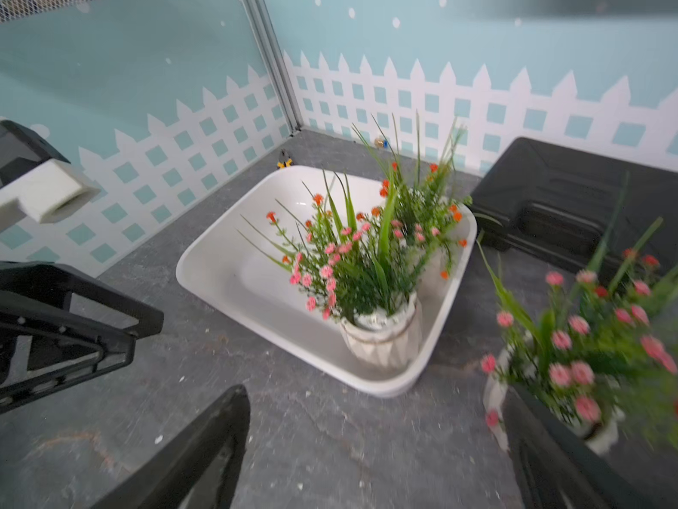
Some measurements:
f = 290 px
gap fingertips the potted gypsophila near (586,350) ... 15.1 cm
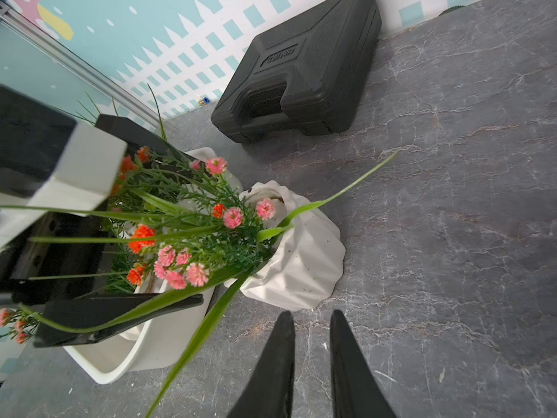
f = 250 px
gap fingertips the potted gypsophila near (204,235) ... 7.3 cm
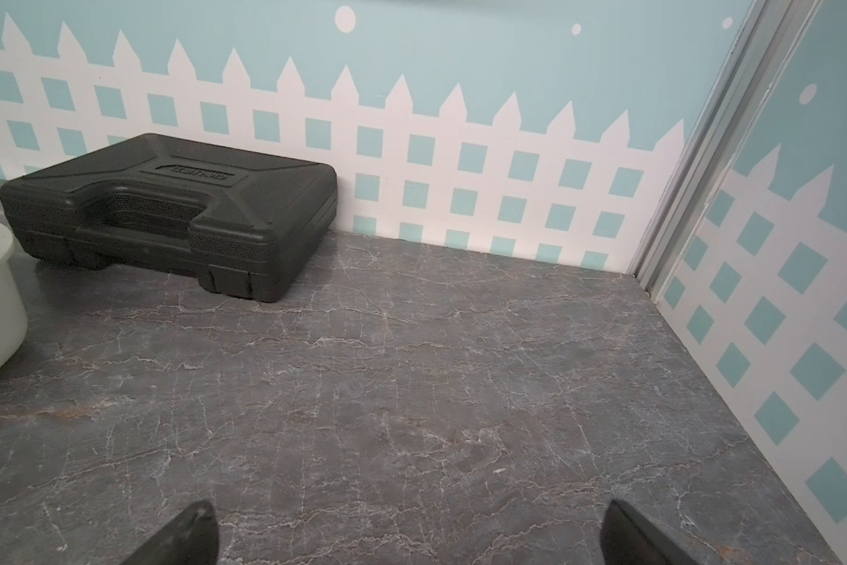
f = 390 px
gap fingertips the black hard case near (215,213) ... 30.4 cm
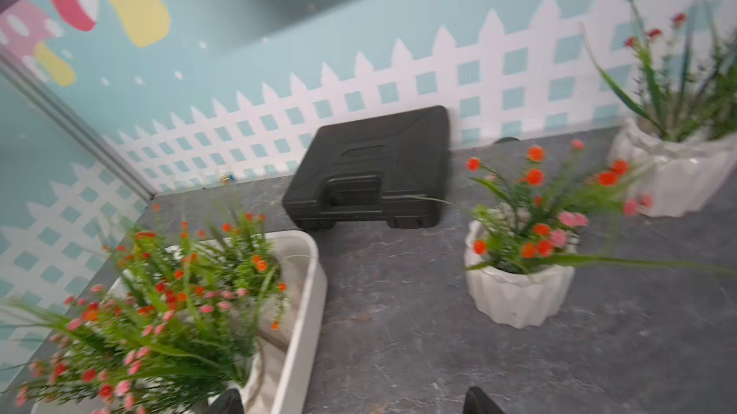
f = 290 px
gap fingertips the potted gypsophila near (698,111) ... 37.8 cm
